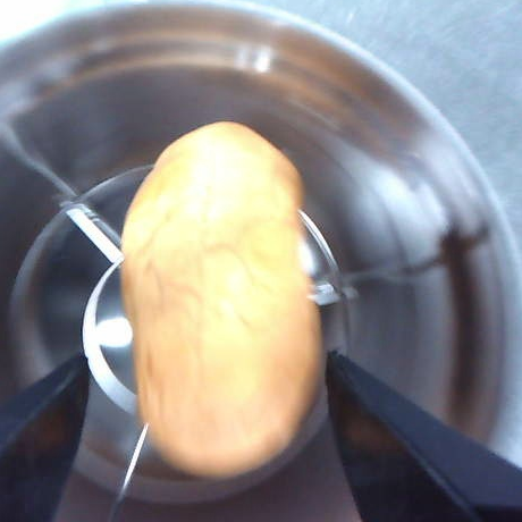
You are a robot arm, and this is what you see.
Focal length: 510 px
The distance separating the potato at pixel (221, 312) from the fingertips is 0.028 metres.
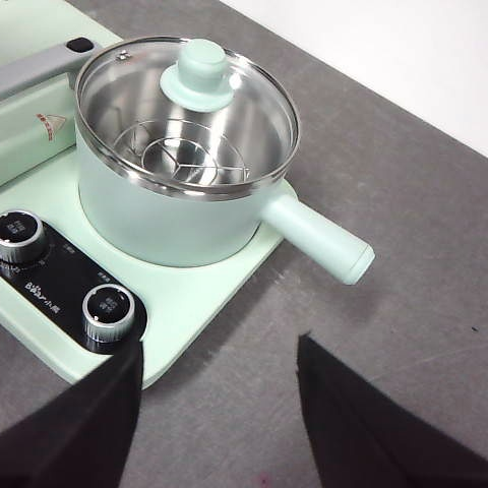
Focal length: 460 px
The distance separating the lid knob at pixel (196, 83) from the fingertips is 0.212 metres.
